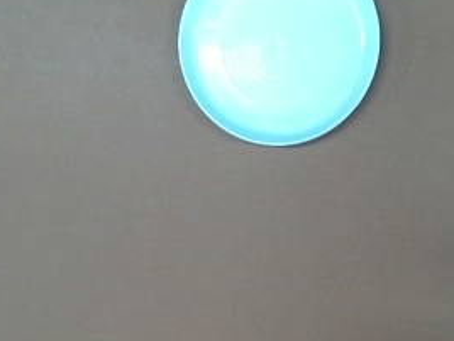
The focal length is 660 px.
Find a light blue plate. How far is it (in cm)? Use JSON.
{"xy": [280, 27], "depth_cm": 60.9}
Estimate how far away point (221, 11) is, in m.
0.61
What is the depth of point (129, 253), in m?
0.67
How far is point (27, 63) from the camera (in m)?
0.65
